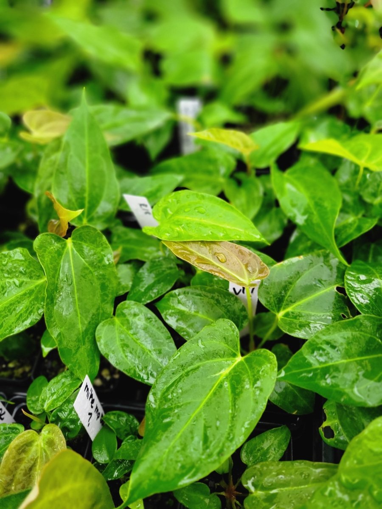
I'd like the distance from the camera to the plant tag in soil at (89,408). Give it in centimeters. Just the number. 38.9
I'm about to grab the plant tag in soil at (89,408). How wide is it? Give it in centimeters. Just the number. 1.6
Roughly how long would you say the curled leaf at (222,260) is? Give it in centimeters. Just the number. 6.8
What depth would a depth sensor at the camera report for the leaf stem at (250,320)? Give it in centimeters. Just the number. 41.7
How much is the width of the leaf stem at (250,320)? Give it in centimeters. Just the number. 0.3
